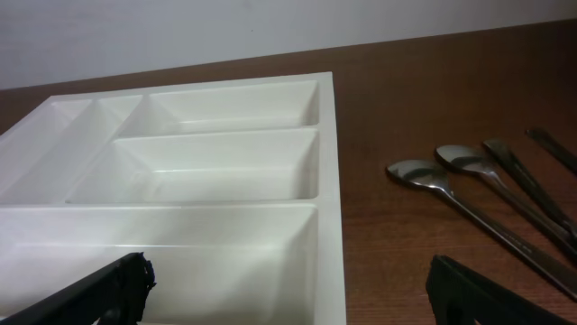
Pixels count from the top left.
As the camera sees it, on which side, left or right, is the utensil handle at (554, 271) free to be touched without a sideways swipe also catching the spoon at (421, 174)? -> Right
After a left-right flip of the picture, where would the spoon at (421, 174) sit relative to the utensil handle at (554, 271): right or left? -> Right
